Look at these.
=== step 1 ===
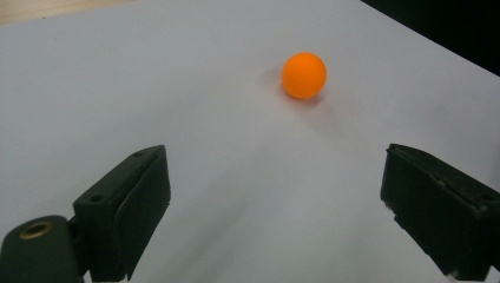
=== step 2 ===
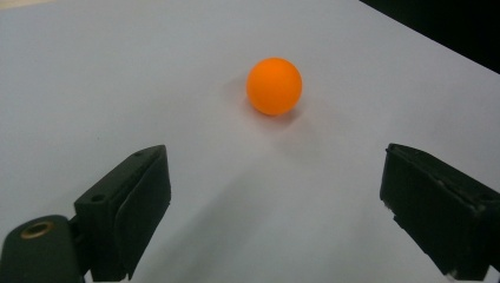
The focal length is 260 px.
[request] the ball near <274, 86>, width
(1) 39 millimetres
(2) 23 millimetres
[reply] (1) 39 millimetres
